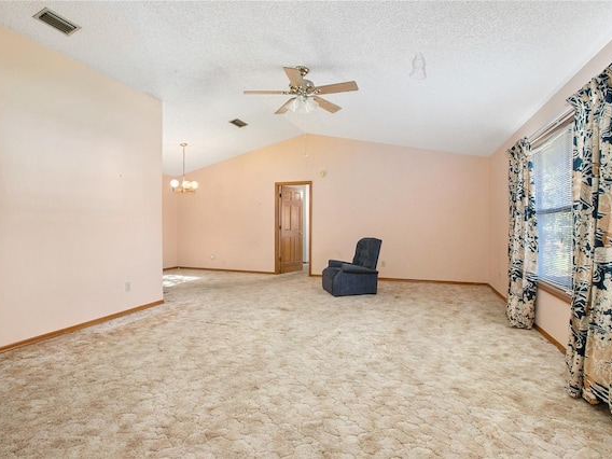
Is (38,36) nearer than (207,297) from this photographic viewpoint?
Yes

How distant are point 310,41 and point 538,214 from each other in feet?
10.1

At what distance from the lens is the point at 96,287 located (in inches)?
148

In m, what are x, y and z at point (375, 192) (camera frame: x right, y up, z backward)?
(1.43, 0.76, -6.56)

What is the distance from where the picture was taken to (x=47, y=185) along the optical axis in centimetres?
330

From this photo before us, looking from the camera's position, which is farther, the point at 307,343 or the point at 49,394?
the point at 307,343

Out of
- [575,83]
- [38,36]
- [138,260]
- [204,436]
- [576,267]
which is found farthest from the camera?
[138,260]

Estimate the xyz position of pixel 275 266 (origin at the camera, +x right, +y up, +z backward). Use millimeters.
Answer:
(-692, -847, -7358)

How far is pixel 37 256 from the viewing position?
320 cm

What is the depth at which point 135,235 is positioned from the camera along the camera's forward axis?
4259 millimetres

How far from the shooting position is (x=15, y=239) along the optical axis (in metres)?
3.04

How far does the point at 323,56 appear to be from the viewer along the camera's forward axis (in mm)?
3168

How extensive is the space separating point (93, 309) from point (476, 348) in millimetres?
4080

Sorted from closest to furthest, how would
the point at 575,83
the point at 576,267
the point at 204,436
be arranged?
the point at 204,436 → the point at 576,267 → the point at 575,83

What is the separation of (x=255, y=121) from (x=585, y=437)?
18.6ft

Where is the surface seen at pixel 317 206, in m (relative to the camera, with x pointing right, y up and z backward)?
(0.25, 0.50, -6.95)

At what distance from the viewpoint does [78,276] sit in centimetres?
356

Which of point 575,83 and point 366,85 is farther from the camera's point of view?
point 366,85

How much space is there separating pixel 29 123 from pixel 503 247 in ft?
19.9

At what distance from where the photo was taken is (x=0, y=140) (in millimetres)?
2938

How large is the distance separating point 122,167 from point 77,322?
187cm

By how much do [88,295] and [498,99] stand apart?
501 centimetres

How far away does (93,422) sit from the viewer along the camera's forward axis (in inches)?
73.8
